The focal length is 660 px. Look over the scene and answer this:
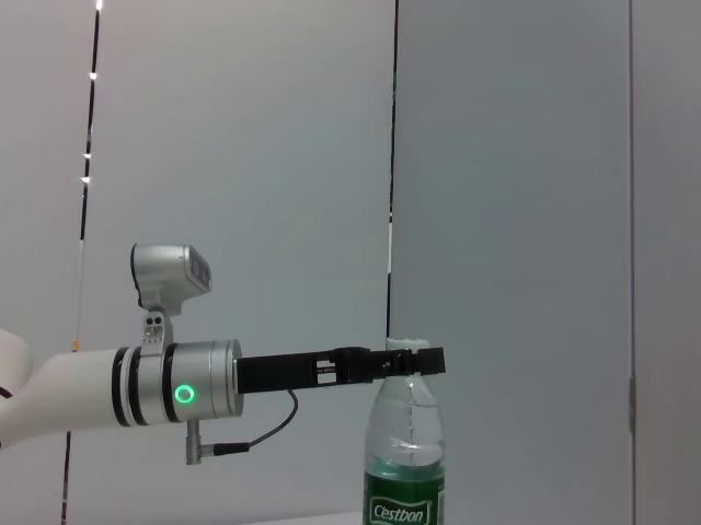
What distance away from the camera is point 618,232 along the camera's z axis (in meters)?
0.607

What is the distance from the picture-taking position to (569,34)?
674 millimetres

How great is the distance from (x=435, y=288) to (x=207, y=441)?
1.126 ft

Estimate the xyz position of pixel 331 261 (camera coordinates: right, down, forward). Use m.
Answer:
(-0.036, -0.003, 0.903)

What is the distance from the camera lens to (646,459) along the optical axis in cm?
56.8

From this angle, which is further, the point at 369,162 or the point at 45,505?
the point at 369,162

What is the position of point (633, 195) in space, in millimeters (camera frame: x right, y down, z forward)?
(245, -62, 595)

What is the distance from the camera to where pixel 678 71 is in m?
0.564

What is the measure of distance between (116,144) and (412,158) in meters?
0.379

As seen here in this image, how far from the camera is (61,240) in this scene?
2.519ft

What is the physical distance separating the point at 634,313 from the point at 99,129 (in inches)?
24.42

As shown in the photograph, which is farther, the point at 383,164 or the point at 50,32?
the point at 383,164

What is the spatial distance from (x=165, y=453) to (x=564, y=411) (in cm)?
47.1

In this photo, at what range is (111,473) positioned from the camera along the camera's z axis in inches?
30.91

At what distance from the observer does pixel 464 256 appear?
0.797 metres

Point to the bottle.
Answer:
(409, 482)

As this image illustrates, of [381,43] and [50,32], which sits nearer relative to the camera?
[50,32]

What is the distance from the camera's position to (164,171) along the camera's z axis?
820 millimetres
